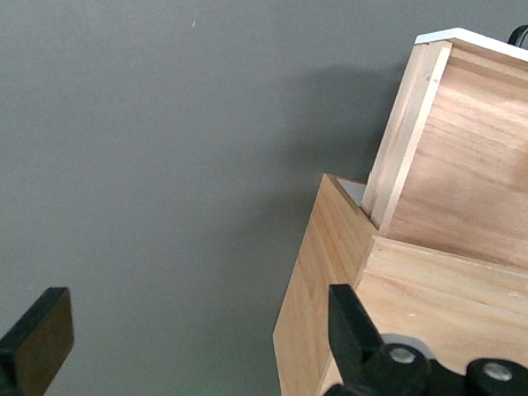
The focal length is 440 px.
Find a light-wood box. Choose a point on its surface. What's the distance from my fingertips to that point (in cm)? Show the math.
Where the fingertips would meet: pixel (202, 315), depth ~ 16.4 cm
Light-wood box: pixel (465, 129), depth ~ 45.9 cm
Ahead = object depth - fingertip depth = 45.9 - 16.4 = 29.5 cm
Right of the fingertips ~ 25.7 cm
Down from the fingertips ~ -8.2 cm
Distance = sqrt(ahead**2 + right**2 + down**2) = sqrt(29.5**2 + 25.7**2 + (-8.2)**2) = 40.0 cm
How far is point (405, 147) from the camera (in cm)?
40.7
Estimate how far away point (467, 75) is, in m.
0.447
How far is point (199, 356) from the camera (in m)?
0.654
